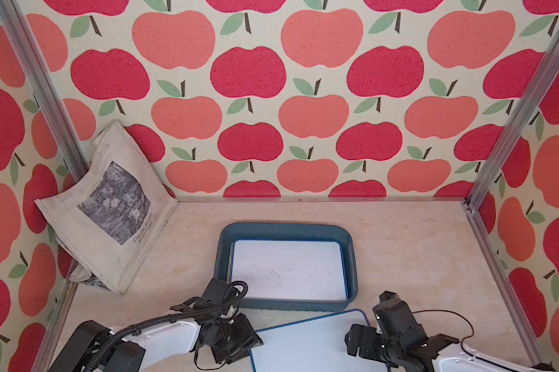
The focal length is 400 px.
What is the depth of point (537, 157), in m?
0.99
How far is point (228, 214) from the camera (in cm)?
121.1
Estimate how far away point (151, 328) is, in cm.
57.1
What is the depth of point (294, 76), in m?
0.98
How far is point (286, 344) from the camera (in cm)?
95.1
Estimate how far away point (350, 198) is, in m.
1.26
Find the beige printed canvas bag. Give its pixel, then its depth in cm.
(106, 225), 104.1 cm
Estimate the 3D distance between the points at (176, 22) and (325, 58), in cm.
35.4
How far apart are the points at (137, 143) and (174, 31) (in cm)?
32.2
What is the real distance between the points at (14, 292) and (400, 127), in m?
1.04
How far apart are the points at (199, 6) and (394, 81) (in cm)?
50.3
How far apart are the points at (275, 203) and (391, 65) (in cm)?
50.5
